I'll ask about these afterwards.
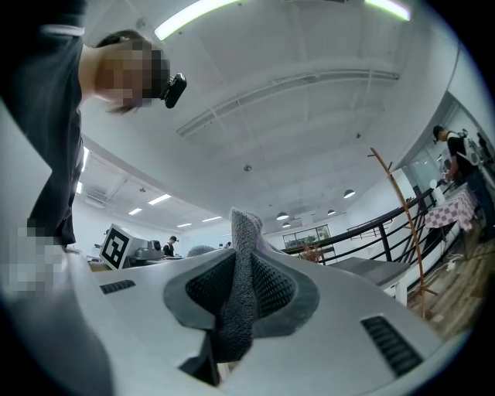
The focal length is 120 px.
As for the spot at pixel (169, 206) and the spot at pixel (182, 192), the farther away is the spot at pixel (169, 206).
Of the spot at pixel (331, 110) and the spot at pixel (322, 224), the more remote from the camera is the spot at pixel (322, 224).
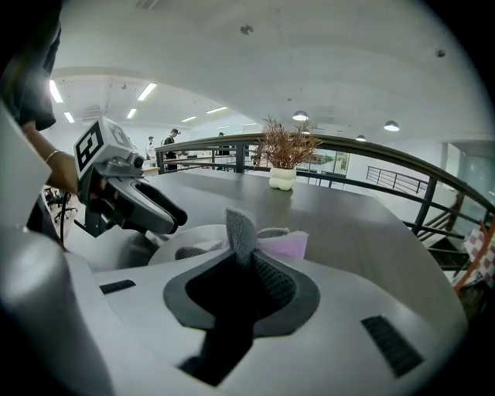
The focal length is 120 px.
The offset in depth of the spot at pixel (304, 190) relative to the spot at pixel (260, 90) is -2.76 metres.
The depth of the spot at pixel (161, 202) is 0.18 metres.
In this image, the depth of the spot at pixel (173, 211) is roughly 0.17 metres.
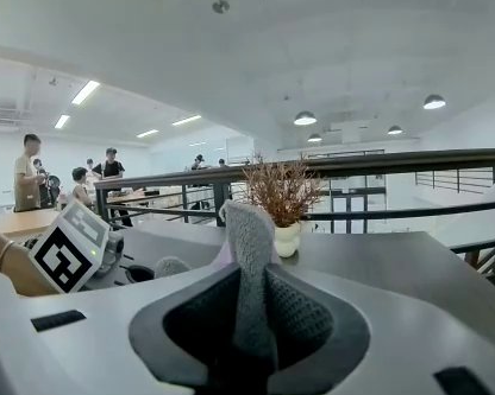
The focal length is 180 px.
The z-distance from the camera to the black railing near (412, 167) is 0.53 metres.
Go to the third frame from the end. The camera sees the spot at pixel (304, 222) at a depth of 6.59 metres.
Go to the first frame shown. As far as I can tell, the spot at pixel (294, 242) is 6.53 metres from the camera.
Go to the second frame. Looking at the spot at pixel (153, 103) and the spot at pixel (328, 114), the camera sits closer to the spot at pixel (153, 103).
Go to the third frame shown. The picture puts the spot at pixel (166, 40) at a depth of 1.96 metres.
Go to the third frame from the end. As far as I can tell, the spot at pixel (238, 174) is 4.20 metres from the camera.
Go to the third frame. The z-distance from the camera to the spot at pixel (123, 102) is 4.21 metres.
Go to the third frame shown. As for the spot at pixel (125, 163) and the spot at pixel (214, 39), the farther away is the spot at pixel (125, 163).
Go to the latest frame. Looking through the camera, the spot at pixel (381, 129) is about 5.44 metres away.
